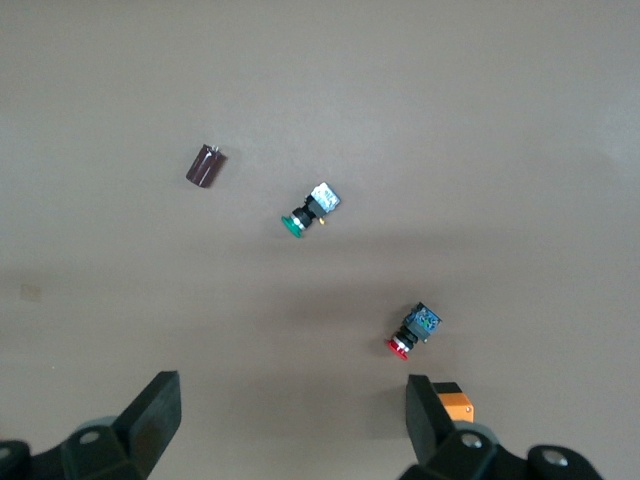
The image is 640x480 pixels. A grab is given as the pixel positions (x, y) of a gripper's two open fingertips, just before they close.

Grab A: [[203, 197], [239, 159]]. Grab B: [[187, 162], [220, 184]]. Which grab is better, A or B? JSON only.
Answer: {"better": "B", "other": "slips"}

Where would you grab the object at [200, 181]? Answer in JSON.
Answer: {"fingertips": [[191, 156], [223, 176]]}

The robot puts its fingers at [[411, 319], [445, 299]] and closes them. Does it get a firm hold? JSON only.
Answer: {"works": false, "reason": "finger_hits_object"}

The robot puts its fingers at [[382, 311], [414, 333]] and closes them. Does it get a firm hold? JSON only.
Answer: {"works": false, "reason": "finger_hits_object"}

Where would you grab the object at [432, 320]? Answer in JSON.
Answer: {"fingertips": [[393, 312], [425, 346]]}

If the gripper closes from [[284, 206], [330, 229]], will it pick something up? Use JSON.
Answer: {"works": true}

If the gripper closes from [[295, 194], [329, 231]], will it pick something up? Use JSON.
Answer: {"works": true}

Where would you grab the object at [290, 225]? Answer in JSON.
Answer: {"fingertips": [[298, 194], [328, 228]]}

